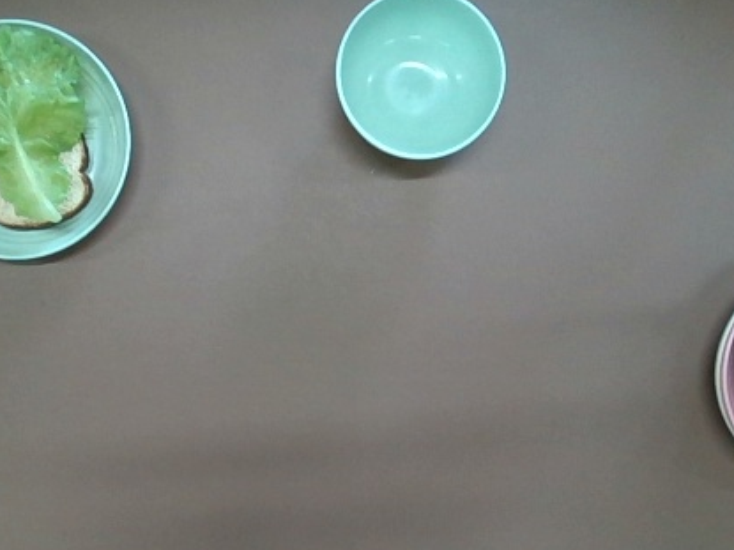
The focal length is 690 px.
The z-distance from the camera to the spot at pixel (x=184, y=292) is 59.4 cm.
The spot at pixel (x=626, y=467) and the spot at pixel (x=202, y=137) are 48.0 cm apart.
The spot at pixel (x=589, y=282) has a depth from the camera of 62.8 cm.
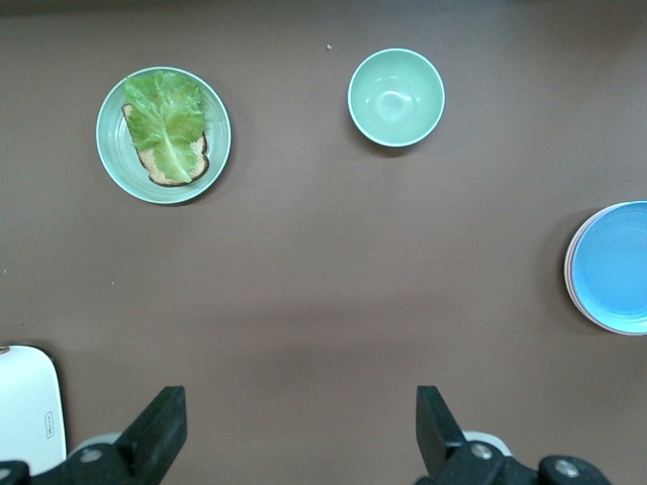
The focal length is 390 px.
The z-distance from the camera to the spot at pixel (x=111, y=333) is 62.1 cm.
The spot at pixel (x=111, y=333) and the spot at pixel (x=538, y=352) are 68.0 cm apart.
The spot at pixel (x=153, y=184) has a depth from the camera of 59.6 cm.
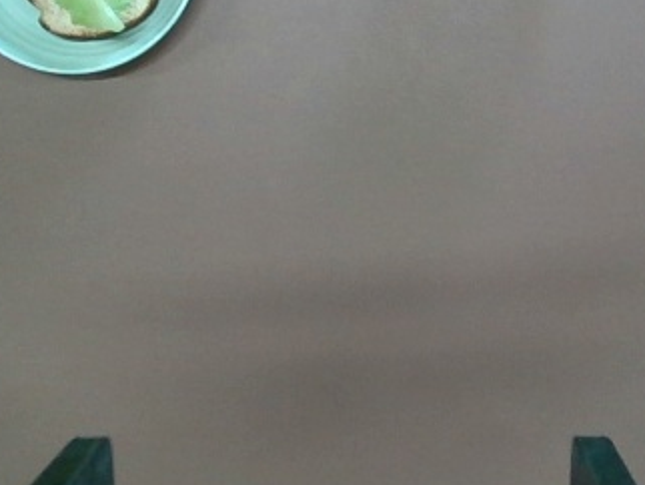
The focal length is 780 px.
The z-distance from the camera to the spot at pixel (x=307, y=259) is 62.2 cm.
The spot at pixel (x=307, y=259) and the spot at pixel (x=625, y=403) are 28.0 cm apart.
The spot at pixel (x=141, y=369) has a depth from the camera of 65.1 cm.
